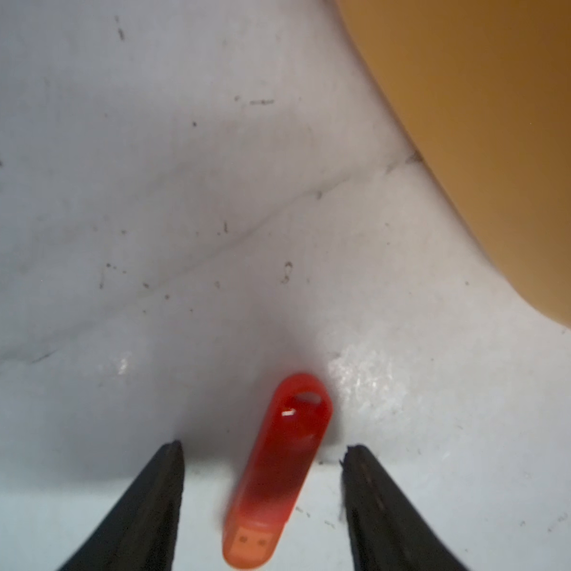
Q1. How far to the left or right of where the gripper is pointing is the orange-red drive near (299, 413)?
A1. right 0.008 m

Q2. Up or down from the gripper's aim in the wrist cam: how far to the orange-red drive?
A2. up 0.016 m

